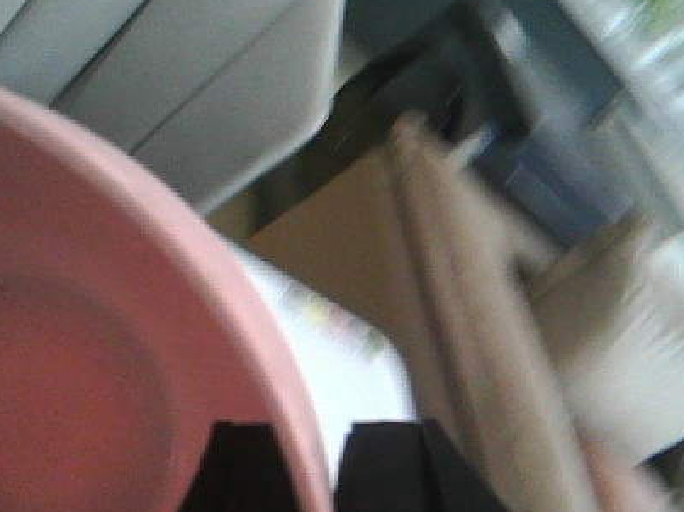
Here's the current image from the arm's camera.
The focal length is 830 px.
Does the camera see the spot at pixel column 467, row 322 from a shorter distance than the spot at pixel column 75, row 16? no
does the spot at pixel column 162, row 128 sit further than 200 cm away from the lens no
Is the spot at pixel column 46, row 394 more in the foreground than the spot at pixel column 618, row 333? yes
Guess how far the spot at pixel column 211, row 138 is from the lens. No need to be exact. approx. 110 cm
